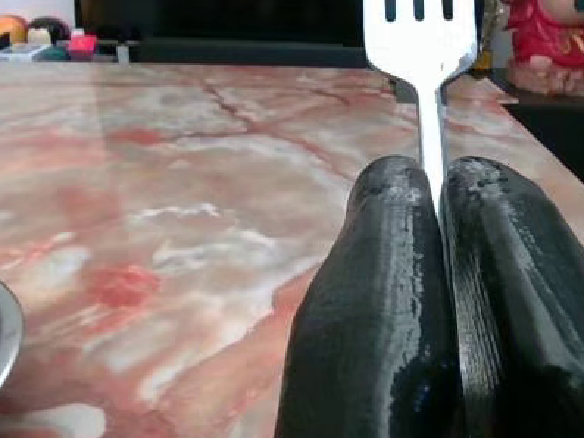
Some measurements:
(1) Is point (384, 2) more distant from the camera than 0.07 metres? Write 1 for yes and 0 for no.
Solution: 1
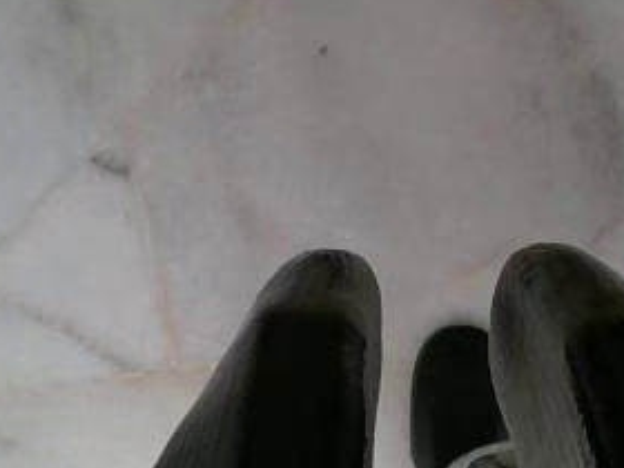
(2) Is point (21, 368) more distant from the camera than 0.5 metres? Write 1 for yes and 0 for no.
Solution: 1
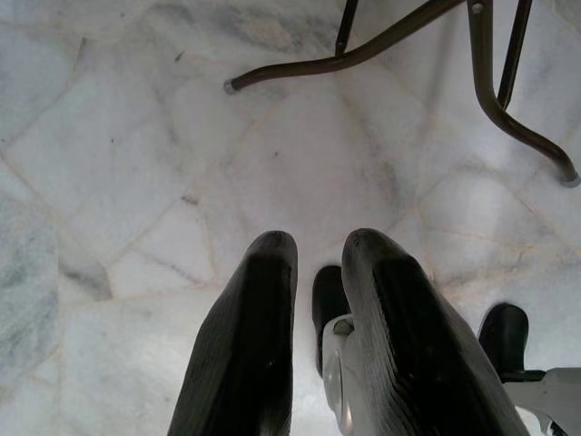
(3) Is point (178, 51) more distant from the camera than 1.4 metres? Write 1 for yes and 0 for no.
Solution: 0
